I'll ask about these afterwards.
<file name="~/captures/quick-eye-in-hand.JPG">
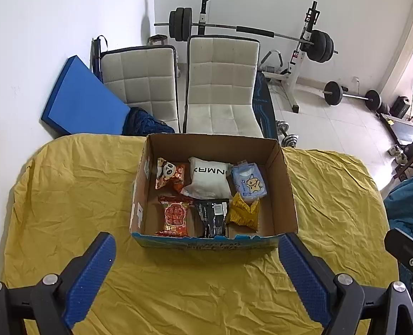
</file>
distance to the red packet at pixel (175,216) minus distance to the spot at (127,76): -18 in
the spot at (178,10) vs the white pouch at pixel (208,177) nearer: the white pouch at pixel (208,177)
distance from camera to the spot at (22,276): 14 in
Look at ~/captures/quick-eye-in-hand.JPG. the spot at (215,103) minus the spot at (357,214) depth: 28 in
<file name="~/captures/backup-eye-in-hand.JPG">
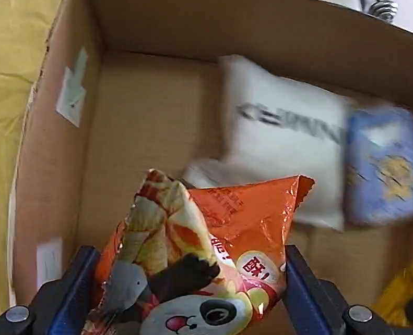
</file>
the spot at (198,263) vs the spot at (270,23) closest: the spot at (198,263)
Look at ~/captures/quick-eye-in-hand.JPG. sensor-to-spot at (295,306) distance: 16 in
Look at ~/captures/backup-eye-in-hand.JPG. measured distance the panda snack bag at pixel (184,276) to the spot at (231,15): 7 in
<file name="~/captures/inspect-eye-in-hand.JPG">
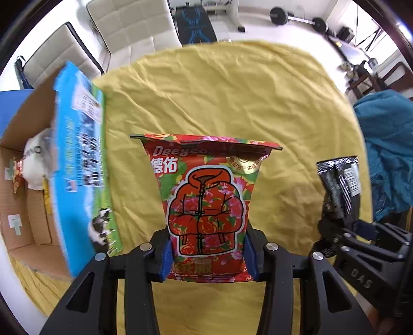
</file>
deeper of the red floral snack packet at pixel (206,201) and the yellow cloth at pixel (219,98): the yellow cloth
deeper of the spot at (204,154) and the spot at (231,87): the spot at (231,87)
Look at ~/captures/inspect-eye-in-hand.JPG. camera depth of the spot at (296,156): 7 in
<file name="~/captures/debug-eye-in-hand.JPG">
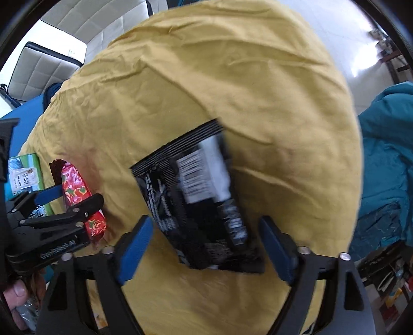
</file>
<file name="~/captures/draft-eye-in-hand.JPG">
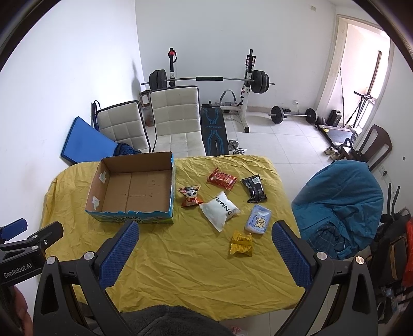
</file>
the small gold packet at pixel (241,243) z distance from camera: 19 in
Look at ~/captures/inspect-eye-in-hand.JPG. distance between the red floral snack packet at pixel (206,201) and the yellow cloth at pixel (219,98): 6 in
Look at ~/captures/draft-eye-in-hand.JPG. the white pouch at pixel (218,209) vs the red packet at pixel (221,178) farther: the red packet
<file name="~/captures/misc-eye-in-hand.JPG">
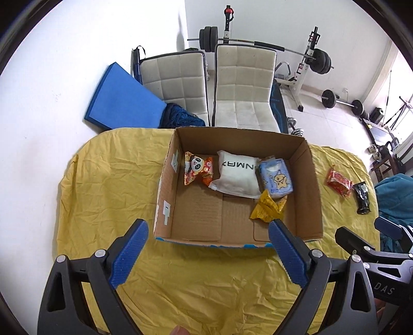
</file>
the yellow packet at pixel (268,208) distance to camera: 13 in
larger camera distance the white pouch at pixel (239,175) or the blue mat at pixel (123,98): the blue mat
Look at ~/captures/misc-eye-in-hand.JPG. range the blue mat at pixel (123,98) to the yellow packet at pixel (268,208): 27 in
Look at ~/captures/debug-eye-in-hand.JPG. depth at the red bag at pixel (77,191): 6 in
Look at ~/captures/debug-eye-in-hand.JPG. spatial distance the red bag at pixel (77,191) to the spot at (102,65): 6 in
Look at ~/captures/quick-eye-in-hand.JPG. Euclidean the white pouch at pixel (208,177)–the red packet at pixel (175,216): 5 in
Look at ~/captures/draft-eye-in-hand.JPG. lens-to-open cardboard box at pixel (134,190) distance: 24 in
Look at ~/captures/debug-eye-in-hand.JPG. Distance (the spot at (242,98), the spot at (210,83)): 1 in
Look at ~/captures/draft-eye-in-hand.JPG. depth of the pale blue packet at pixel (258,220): 21 in
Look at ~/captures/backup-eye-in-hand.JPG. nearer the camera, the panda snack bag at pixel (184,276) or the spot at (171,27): the panda snack bag at pixel (184,276)
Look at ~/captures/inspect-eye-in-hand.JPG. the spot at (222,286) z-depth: 7 in
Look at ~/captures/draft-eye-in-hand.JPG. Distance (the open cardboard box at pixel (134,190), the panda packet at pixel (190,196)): 10 in
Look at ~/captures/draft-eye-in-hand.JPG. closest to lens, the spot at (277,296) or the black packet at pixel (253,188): the spot at (277,296)
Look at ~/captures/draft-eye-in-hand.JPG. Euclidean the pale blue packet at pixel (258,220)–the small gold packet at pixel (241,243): 4 in
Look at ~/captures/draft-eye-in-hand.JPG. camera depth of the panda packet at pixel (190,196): 22 in
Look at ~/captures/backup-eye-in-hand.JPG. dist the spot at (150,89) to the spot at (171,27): 2 in
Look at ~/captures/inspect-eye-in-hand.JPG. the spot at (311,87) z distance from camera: 7 in
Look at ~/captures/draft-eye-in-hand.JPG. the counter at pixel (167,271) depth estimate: 17 in
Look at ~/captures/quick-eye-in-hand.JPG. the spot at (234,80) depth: 46 in
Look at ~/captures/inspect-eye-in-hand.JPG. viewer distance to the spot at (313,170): 7 in
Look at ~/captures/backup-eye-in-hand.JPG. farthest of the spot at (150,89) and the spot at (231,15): the spot at (150,89)
